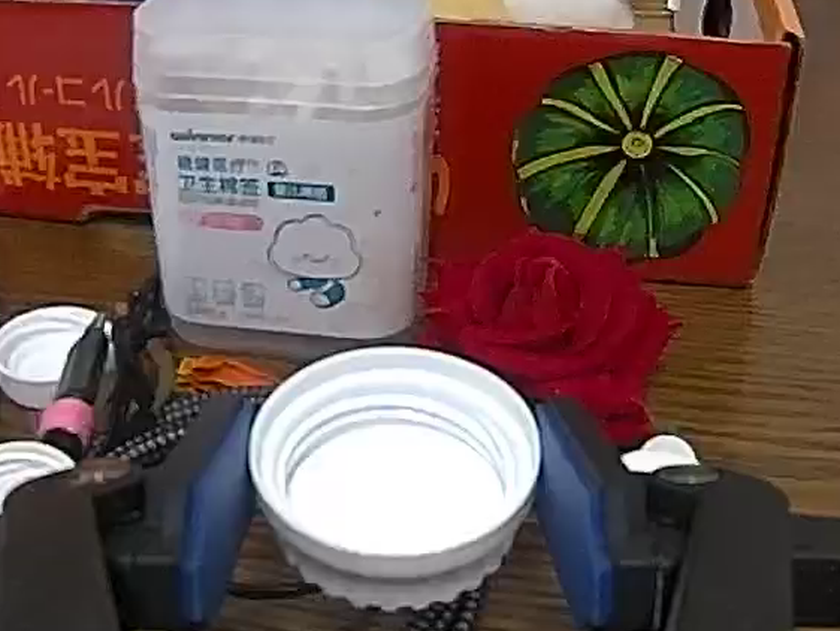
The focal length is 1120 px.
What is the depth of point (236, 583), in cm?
19.3
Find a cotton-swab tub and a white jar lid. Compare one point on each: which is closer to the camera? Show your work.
Cotton-swab tub: pixel (290, 160), depth: about 23.7 cm
White jar lid: pixel (390, 474), depth: about 12.0 cm
Depths: 12.0 < 23.7
Answer: white jar lid
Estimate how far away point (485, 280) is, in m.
0.230
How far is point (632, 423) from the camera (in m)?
0.219
